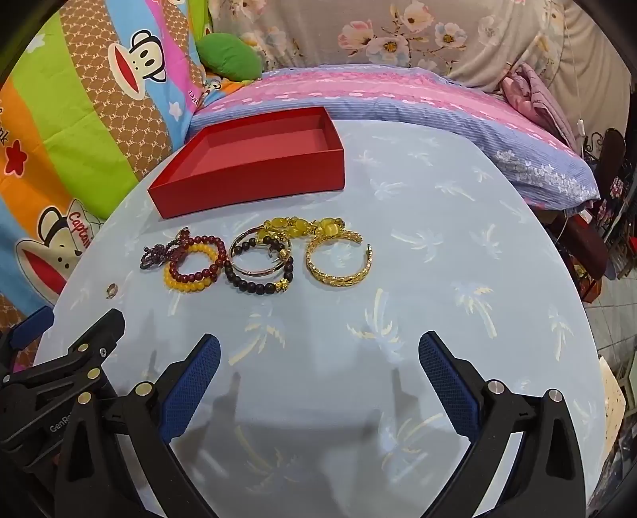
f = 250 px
Could you estimate how much farther point column 366, row 111 is from the camera than point column 329, row 373?
A) 6 in B) 13 in C) 25 in D) 3 in
B
Could you estimate how much farther point column 509, row 158 is from the camera than point column 202, row 283?
A) 16 in B) 9 in
B
Could you estimate how much farther point column 286, row 181 is from the camera than point column 166, row 324?
A) 16 in B) 5 in C) 9 in D) 3 in
D
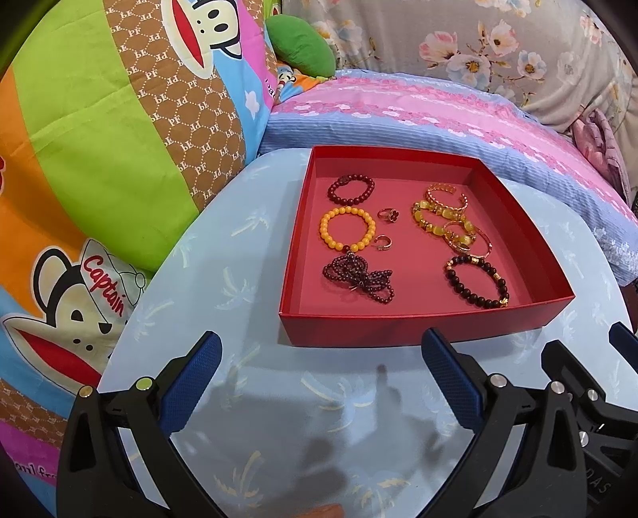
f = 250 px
Could you estimate how much farther point column 296, row 67 is from the camera than point column 188, row 369?
A) 23 in B) 47 in
A
Could you estimate how much farther point column 297, row 146 is from the camera than point column 278, row 424?
A) 12 in B) 19 in
A
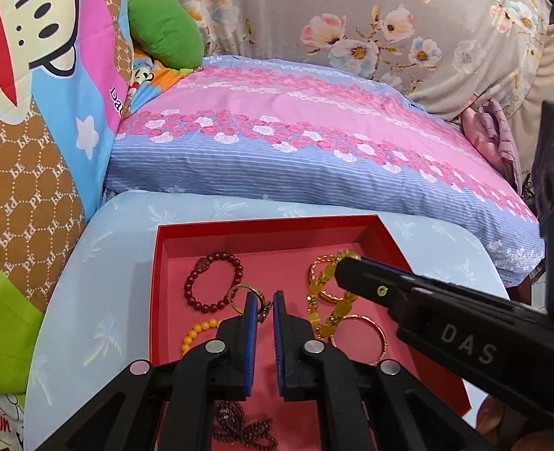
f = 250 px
Could you estimate how much farther point column 297, row 213 is from the camera than point column 67, row 336?
A) 4 in B) 7 in C) 3 in D) 2 in
B
Could you estimate how much farther point column 228, row 61 is from the camera than point column 249, row 78?
A) 3 in B) 5 in
B
